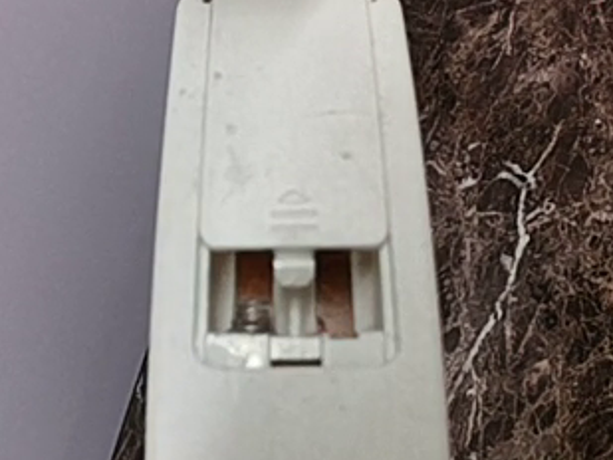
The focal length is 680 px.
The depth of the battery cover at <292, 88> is 93 mm.
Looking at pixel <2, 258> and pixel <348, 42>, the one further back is pixel <2, 258>.
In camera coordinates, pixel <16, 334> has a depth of 580 mm.
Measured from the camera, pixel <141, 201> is 688 mm away.
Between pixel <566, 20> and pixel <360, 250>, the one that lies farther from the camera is pixel <566, 20>.
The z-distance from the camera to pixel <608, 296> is 350 mm.
